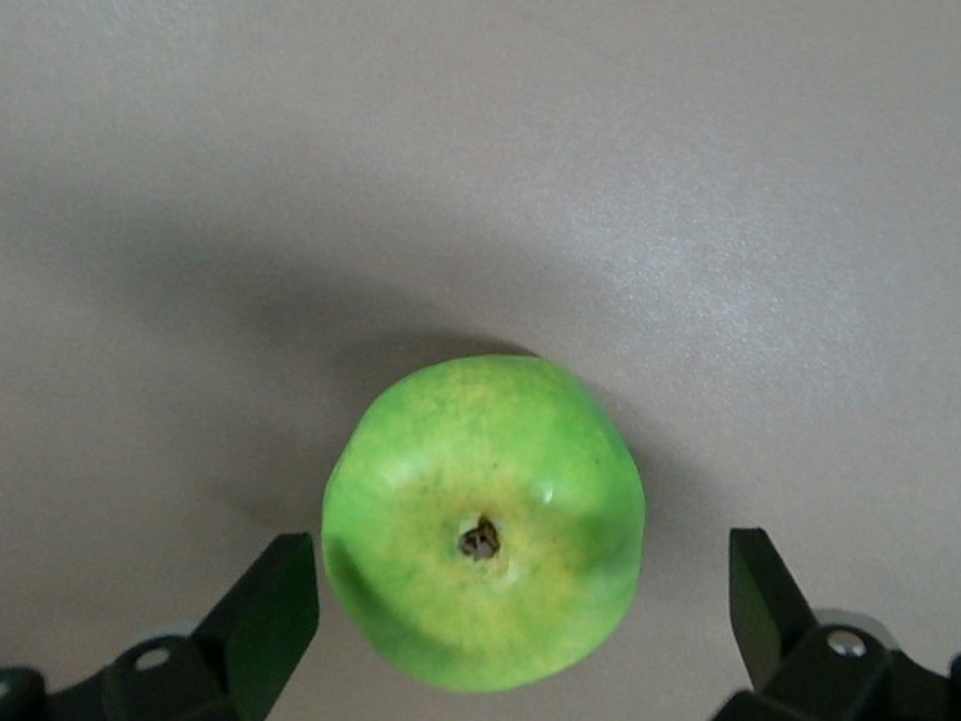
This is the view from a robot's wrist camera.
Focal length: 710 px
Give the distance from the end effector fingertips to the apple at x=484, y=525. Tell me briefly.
Measured at the fingertips, my distance to the apple at x=484, y=525 is 2.4 centimeters.
